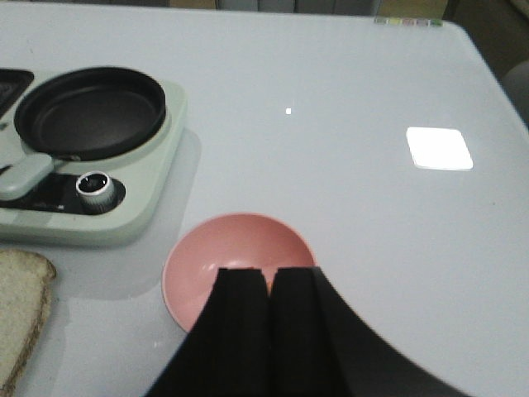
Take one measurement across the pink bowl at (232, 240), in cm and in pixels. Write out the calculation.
Actual size ≈ 13.1 cm
Edges: (163, 294), (289, 227)
Apparent size = √((289 - 163)² + (294 - 227)²) = 143 px
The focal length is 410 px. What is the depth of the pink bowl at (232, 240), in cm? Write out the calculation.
Depth = focal length · actual size / apparent size = 410 · 13.1 / 143 = 37.6 cm
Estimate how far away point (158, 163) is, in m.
0.444
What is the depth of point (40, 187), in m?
0.414
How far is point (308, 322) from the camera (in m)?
0.091
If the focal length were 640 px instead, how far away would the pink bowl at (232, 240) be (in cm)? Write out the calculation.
Depth = focal length · actual size / apparent size = 640 · 13.1 / 143 = 58.6 cm
